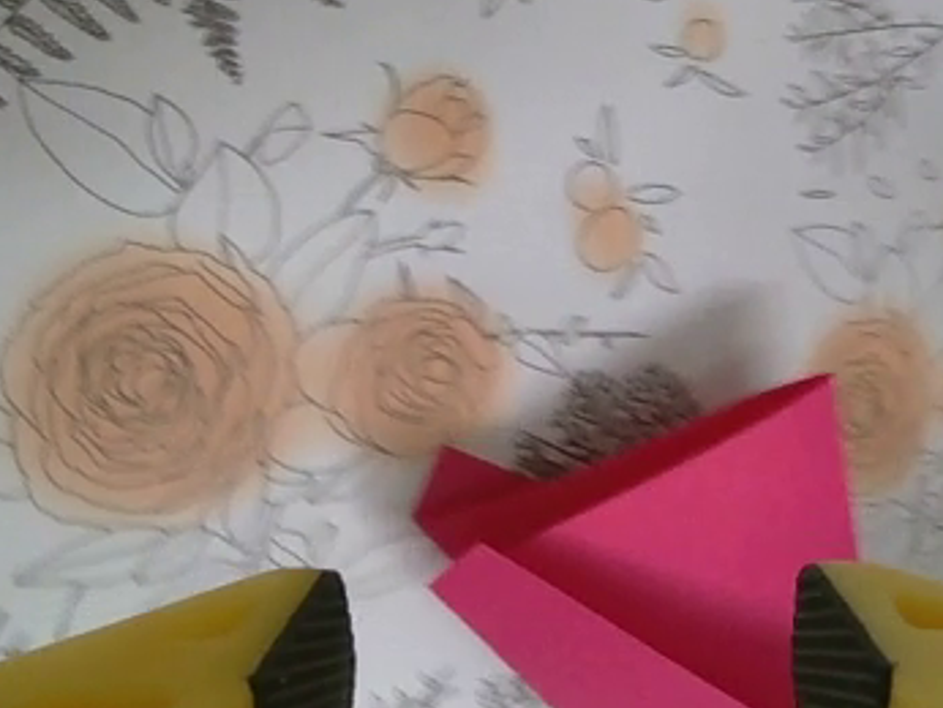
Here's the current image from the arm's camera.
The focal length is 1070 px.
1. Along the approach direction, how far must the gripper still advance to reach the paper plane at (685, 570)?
6.4 centimeters
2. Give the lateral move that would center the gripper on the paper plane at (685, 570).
right: 2.0 centimeters
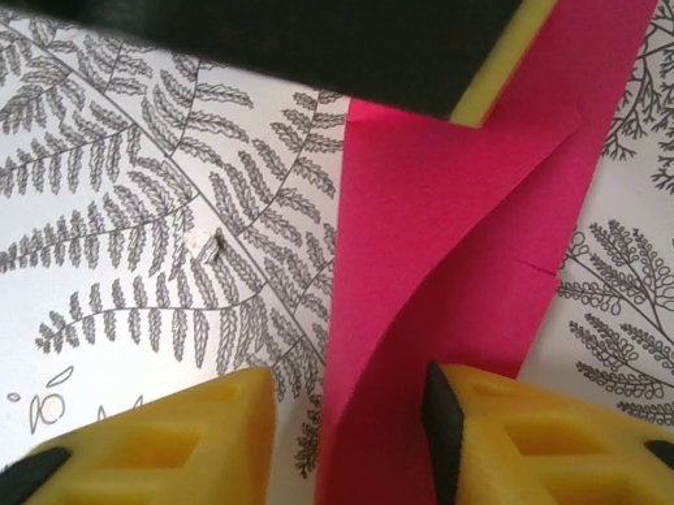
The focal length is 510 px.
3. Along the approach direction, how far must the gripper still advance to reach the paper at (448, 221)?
1.5 centimeters
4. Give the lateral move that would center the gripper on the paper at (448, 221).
right: 1.8 centimeters
